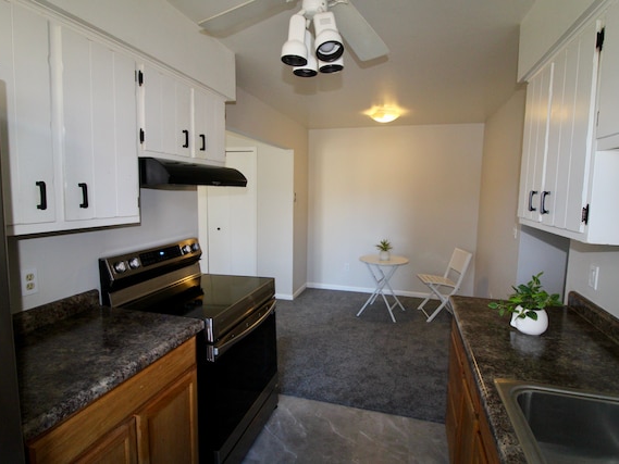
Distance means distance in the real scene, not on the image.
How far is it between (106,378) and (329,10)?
157cm

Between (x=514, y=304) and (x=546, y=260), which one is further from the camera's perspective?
(x=546, y=260)

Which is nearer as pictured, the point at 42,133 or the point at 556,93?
the point at 42,133

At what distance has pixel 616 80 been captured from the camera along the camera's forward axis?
1.07m

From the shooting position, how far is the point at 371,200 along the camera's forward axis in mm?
5058

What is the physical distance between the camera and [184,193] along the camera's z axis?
243 cm

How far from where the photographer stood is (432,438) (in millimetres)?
2146

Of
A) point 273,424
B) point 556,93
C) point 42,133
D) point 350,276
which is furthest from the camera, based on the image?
point 350,276

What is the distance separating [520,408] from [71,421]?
4.31ft

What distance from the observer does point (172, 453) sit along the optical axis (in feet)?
4.71

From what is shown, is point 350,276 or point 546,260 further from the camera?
point 350,276

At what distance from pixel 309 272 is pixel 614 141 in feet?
14.9

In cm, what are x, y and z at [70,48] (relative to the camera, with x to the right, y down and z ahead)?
(-94, -72, 137)

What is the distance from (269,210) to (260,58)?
248 cm

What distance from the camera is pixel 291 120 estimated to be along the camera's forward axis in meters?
4.46

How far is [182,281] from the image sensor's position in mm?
2221

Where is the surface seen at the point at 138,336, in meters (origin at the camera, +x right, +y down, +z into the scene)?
(-0.69, 0.42, 1.41)

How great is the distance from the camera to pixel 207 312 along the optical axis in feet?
5.61

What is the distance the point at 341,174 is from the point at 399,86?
2139 millimetres

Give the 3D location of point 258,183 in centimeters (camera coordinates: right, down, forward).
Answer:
(-70, -67, 479)

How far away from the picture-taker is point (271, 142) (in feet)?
13.1

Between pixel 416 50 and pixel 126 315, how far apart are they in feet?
7.74

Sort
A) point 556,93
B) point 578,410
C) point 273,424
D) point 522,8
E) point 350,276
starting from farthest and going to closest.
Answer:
1. point 350,276
2. point 273,424
3. point 522,8
4. point 556,93
5. point 578,410
